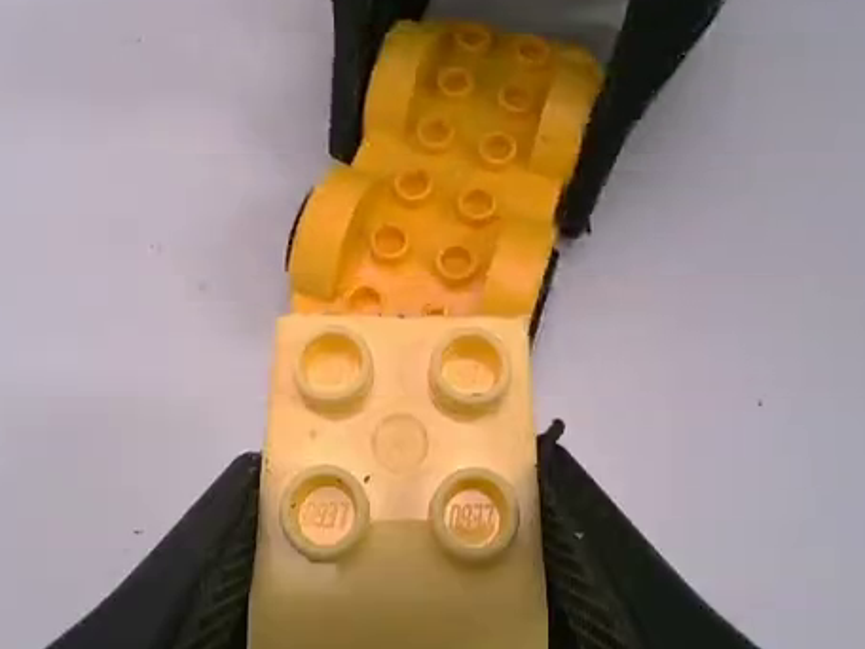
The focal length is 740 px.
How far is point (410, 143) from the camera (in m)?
0.187
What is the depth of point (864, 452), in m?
0.168
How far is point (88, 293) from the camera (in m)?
0.196
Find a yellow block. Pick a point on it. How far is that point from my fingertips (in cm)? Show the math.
Where the fingertips would meet: at (401, 490), depth ≈ 9.5 cm
Yellow block: at (401, 528), depth ≈ 8.2 cm
Ahead = object depth - fingertip depth = 8.2 - 9.5 = -1.3 cm
Right of the fingertips ≈ 0.0 cm
Down from the fingertips ≈ -0.1 cm
Total distance = sqrt(ahead^2 + right^2 + down^2) = sqrt((-1.3)^2 + 0.0^2 + (-0.1)^2) = 1.3 cm
